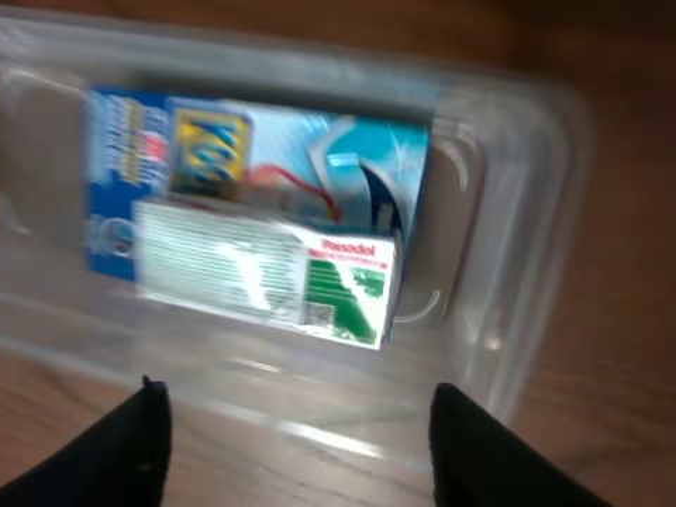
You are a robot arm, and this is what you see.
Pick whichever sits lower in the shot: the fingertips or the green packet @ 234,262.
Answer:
the fingertips
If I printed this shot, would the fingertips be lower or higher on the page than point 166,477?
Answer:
higher
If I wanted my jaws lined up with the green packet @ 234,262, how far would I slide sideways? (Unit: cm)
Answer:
left by 2.9 cm
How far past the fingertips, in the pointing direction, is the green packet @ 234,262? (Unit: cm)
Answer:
roughly 10.4 cm
